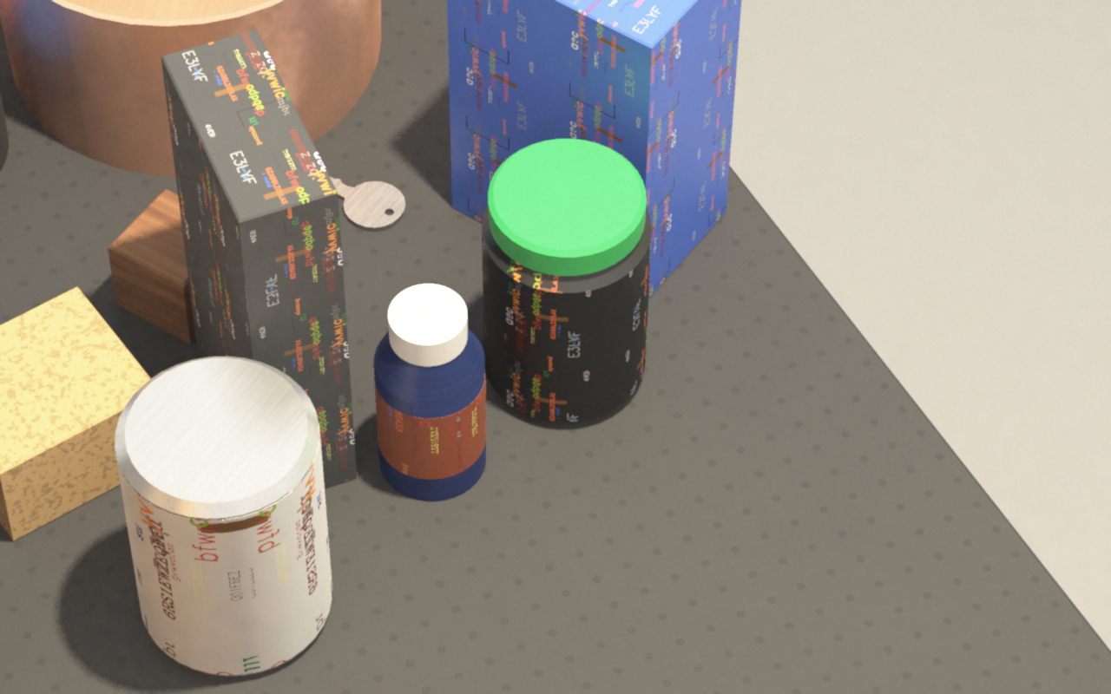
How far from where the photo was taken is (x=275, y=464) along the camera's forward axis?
3.845 feet

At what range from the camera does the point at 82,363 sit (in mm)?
1283

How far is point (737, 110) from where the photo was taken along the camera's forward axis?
2.393 m

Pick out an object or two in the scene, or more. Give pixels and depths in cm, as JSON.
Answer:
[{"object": "jar", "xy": [565, 280], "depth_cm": 125.3}, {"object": "box", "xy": [261, 230], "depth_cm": 117.0}]

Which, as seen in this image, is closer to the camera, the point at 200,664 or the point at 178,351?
the point at 200,664

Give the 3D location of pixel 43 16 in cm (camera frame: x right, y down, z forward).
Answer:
(-21.1, -13.7, 135.1)

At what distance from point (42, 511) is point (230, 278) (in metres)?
0.138

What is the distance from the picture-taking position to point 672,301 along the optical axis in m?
1.364

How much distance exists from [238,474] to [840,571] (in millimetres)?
254

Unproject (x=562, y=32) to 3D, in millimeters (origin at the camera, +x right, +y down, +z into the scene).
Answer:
(3, -122, 1267)

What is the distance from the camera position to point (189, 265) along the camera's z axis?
1.299 metres

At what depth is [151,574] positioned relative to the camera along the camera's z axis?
120.8 centimetres

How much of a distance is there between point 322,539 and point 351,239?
202 mm

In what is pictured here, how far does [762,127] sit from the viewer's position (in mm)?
2382

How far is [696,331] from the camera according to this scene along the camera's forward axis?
135.4cm

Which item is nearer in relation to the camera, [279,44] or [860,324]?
[279,44]

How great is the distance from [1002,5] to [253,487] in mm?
1405
